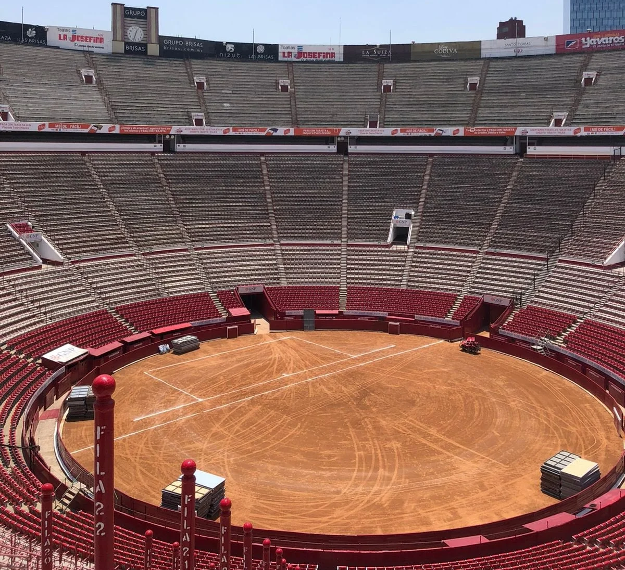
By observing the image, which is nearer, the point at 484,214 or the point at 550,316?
the point at 550,316

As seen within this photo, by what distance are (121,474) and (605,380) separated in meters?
26.1

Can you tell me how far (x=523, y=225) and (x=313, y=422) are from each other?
3225 centimetres

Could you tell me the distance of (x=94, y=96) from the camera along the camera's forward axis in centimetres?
6575

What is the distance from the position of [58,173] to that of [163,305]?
18439 millimetres

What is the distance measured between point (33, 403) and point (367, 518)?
17.6m

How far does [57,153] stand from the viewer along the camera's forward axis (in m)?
57.7

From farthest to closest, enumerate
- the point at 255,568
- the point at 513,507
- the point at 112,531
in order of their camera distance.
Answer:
the point at 513,507 → the point at 255,568 → the point at 112,531

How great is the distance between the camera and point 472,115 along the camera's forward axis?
66.9m

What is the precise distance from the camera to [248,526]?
38.2 ft

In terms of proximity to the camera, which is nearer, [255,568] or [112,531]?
[112,531]

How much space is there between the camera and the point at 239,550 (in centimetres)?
1847

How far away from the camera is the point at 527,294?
46812mm

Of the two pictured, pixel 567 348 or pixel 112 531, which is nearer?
pixel 112 531

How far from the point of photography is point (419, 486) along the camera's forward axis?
2391cm

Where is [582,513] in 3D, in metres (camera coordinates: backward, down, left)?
(-21.03, 7.96, -9.41)

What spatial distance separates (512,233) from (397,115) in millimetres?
23057

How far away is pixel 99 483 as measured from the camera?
9.02m

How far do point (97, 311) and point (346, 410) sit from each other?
68.7 ft

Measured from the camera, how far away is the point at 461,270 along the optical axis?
51.6 metres

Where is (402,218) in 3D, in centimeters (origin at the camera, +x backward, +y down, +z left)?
(-5775, -635, -865)

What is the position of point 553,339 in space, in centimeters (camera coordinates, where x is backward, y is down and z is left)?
(-4066, 367, -1623)

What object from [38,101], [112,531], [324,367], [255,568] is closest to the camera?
[112,531]
